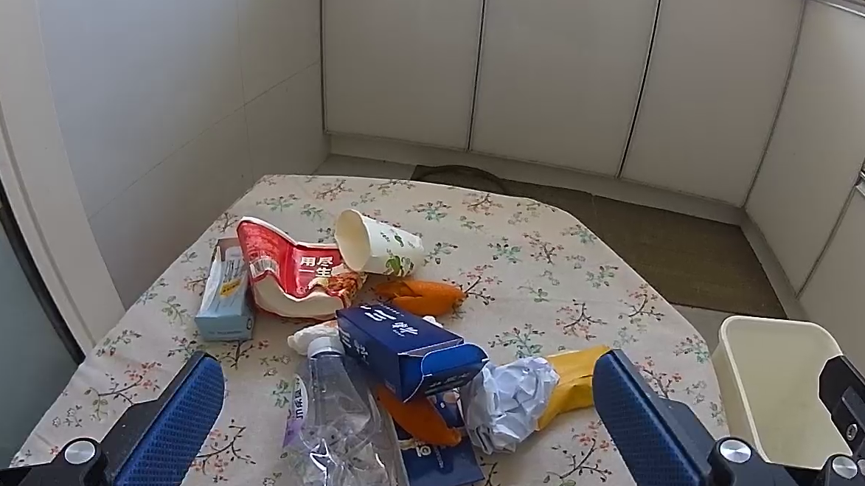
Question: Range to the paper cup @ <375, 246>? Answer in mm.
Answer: about 427 millimeters

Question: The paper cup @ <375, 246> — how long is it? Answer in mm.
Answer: about 92 millimeters

